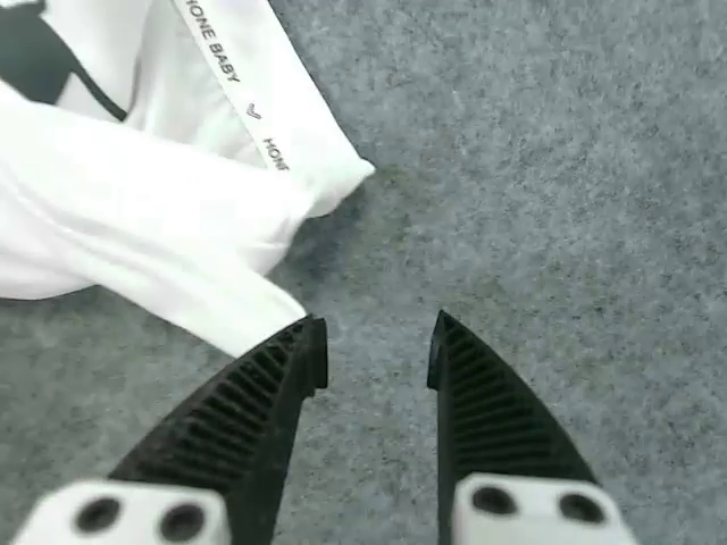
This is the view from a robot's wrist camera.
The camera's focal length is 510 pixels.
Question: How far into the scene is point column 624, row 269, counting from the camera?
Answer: Maybe 0.199 metres.

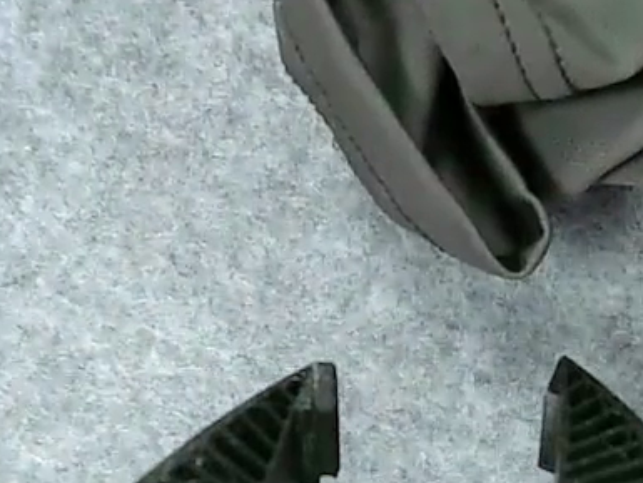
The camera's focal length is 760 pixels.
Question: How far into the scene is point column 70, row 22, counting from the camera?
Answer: Maybe 0.215 metres.

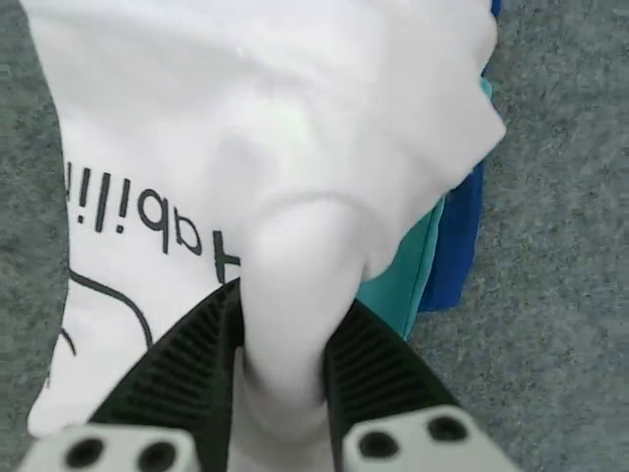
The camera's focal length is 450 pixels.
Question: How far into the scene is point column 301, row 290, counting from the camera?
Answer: Maybe 0.099 metres.

